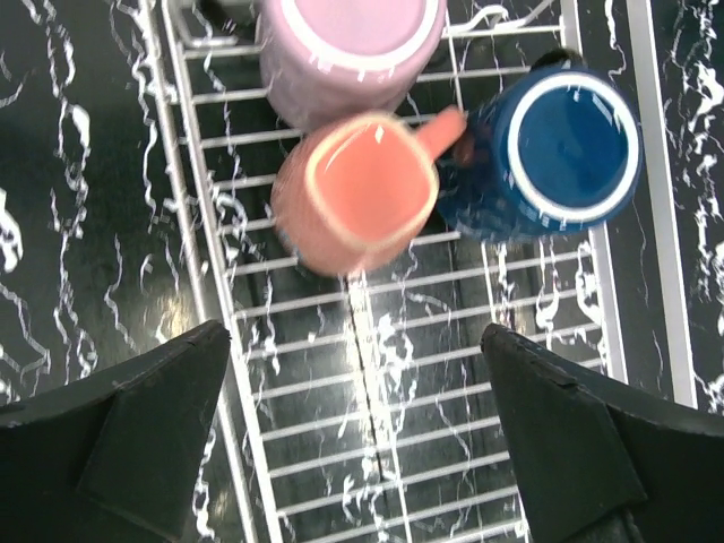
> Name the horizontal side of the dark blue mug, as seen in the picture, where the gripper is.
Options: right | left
left
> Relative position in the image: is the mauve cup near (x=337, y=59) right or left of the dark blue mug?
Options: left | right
left
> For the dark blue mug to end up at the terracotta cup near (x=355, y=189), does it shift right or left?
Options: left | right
left
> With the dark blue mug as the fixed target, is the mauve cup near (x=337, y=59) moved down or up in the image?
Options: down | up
down
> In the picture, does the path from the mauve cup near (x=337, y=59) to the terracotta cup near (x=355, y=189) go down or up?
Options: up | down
down
